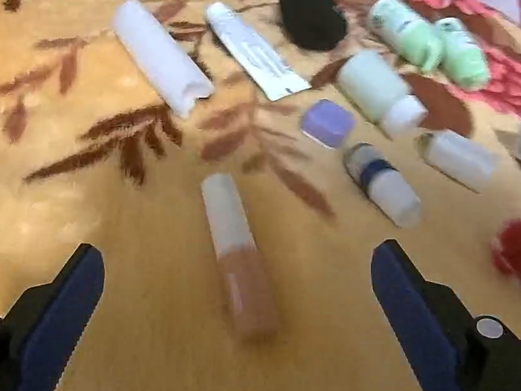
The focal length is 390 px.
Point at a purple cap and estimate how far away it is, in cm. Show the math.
Location: (327, 122)
Opposite edges: (307, 110), (347, 134)
Apparent span = √((347 - 307)² + (134 - 110)²) = 47 px
Physical span ≈ 3.2 cm
Depth = focal length × physical span / apparent span = 390 × 3.2 / 47 = 26.6 cm
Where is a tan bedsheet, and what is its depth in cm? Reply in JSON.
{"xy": [0, 133], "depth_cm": 21.2}
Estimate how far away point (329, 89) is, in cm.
31.4
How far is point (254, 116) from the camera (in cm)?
27.4
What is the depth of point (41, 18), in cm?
31.5
